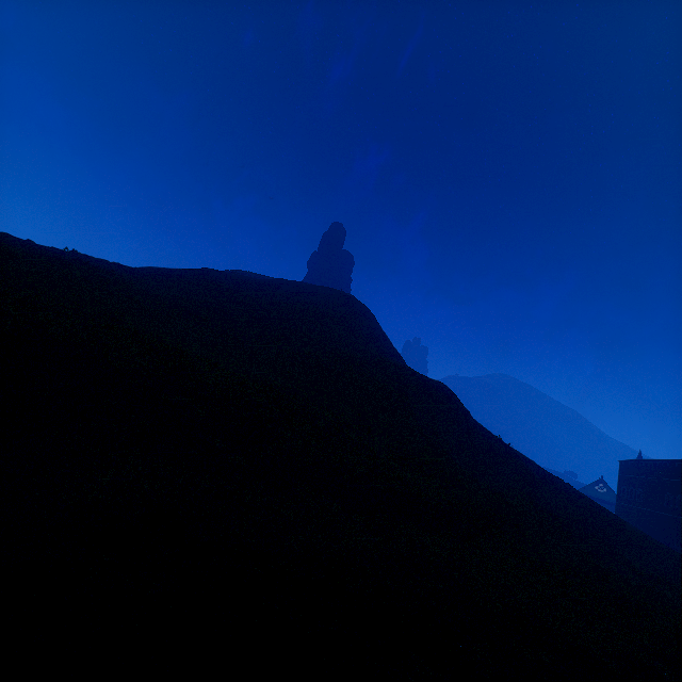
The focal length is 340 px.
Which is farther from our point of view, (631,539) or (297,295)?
(297,295)

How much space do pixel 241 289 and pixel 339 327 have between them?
40.3 ft

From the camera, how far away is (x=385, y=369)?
29.1 metres

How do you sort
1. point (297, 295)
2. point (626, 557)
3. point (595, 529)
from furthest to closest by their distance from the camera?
point (297, 295) → point (595, 529) → point (626, 557)

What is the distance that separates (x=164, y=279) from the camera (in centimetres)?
3316

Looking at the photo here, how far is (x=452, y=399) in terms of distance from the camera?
3225cm

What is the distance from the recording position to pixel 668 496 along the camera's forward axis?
133 feet

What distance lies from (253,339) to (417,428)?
1438 centimetres

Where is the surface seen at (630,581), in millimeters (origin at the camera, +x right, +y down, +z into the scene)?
(15378, 12772, 18125)

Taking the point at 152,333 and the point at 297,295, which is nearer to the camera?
the point at 152,333

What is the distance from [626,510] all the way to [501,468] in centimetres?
3553

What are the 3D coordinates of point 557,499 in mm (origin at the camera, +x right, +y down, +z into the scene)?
(17449, 12733, 27438)

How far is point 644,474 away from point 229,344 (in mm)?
56062

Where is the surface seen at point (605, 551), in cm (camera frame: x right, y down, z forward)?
(1739, 1382, 2239)

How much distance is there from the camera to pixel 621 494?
49.7m

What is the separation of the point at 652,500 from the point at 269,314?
172 ft

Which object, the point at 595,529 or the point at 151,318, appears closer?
the point at 151,318

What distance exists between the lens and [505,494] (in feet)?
73.7

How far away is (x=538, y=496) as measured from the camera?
27.3m

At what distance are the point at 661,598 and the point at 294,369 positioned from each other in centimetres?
2290

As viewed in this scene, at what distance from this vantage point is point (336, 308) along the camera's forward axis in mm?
43281

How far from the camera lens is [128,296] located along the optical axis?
21.9m

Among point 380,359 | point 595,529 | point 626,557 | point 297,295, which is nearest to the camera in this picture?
point 626,557
